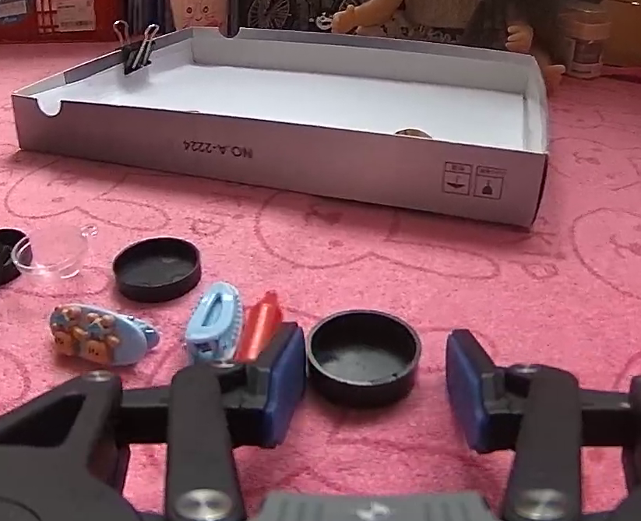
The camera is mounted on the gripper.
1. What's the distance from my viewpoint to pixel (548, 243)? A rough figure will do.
0.24 metres.
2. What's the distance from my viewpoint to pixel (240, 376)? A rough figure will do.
0.11 metres.
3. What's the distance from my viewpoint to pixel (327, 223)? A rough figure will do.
0.25 metres.
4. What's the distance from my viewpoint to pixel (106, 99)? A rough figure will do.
0.39 metres.
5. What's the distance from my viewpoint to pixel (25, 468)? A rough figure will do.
0.06 metres.
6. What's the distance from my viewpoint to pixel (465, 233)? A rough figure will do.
0.25 metres.
